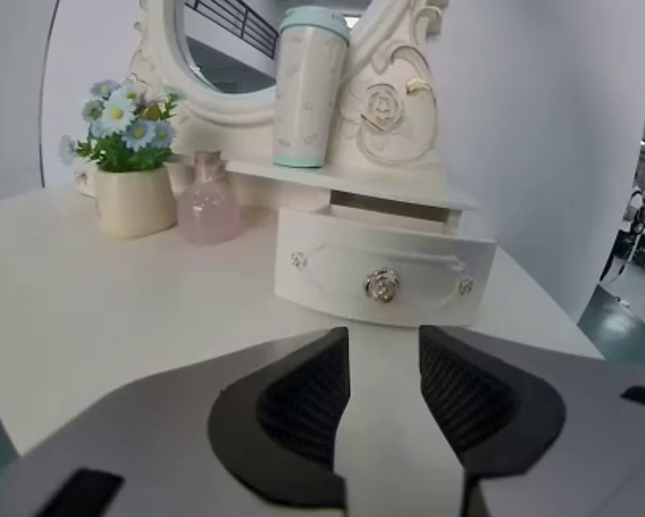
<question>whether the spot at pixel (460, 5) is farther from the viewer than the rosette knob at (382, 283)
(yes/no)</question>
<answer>yes</answer>
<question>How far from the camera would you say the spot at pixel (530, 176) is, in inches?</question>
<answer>11.8</answer>
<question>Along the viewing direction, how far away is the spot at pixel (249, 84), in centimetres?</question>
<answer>36.4</answer>
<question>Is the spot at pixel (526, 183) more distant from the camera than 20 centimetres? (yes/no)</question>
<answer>yes</answer>
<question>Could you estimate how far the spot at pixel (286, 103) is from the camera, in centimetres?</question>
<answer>24.2</answer>
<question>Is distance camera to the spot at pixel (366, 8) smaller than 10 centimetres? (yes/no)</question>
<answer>no</answer>
